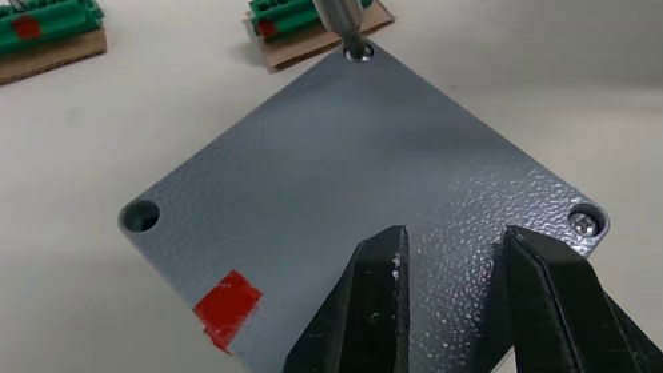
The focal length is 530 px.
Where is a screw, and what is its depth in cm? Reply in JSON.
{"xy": [359, 49], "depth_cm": 12.6}
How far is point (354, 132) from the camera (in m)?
0.118
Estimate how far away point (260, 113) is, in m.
0.122
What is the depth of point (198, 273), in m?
0.102
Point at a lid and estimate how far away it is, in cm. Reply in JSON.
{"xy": [367, 211], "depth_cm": 10.8}
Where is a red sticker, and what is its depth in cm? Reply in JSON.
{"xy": [228, 305], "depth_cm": 9.9}
